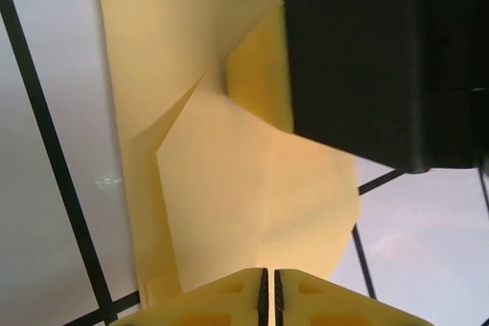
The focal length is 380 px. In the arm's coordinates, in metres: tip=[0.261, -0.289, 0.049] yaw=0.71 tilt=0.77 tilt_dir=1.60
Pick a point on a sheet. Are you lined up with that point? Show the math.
Sheet: at (240, 183)
Where the gripper would land if lowered vertically: (206, 259)
Gap right in the image ≈ 0.013 m
Gap up in the image ≈ 0.026 m
Image right, in the arm's axes = (cos(yaw), sin(yaw)) = (cos(0.71), sin(0.71)) = (0.758, 0.652)
Image up, in the arm's axes = (-sin(yaw), cos(yaw)) = (-0.652, 0.758)
Move = gap right × image right + gap up × image up = 0.013 × (0.758, 0.652) + 0.026 × (-0.652, 0.758) = (-0.007, 0.028) m
New position = tip + move = (0.261, -0.289) + (-0.007, 0.028) = (0.254, -0.261) m
Length of the move = √((-0.007)² + 0.028²) = 0.029 m
Lined up (within 0.02 m)? 0.029 ≥ 0.02, so no
